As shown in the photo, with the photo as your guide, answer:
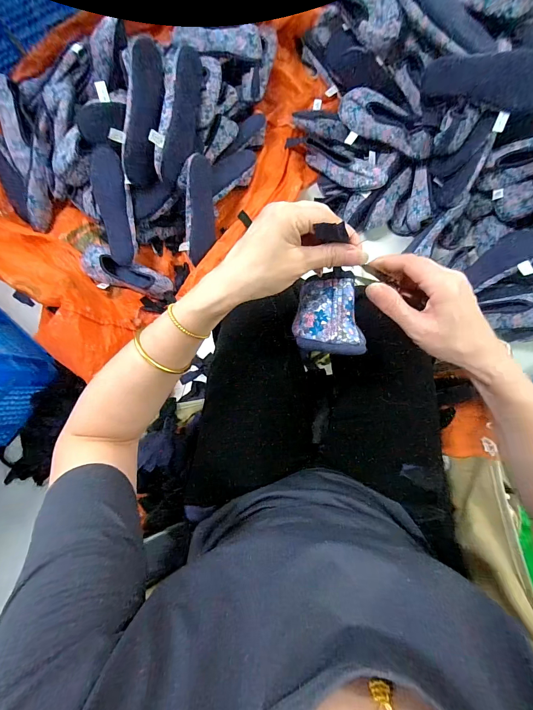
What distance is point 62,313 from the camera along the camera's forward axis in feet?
2.206

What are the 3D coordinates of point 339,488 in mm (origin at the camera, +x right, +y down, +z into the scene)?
(96, 175, 406)

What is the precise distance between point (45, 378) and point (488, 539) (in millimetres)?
1006

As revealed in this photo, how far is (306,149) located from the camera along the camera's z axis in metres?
0.883

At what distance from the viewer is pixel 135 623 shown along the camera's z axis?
189 millimetres

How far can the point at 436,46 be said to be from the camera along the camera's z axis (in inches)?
26.75

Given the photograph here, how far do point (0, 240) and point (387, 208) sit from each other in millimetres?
1051

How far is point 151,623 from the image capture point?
192 millimetres

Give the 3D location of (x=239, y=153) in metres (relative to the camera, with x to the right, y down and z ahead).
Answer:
(-0.078, -0.593, 0.910)

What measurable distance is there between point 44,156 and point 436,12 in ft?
3.362

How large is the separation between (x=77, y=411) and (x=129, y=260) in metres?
0.627

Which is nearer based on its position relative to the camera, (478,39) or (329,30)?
(478,39)

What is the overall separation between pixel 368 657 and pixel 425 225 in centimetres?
88.6

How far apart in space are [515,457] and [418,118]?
0.792 m

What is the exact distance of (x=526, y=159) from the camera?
0.718m

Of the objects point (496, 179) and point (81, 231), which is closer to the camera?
point (496, 179)

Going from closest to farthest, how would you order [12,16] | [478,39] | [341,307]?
[341,307] → [478,39] → [12,16]

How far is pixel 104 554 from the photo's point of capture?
0.705 feet

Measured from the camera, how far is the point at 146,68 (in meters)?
0.655

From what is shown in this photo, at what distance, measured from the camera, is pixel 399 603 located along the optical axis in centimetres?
22.4

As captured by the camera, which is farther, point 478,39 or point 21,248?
point 21,248

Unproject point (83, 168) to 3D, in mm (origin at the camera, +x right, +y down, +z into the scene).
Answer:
(-451, -462, 765)

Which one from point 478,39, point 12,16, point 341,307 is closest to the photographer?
point 341,307
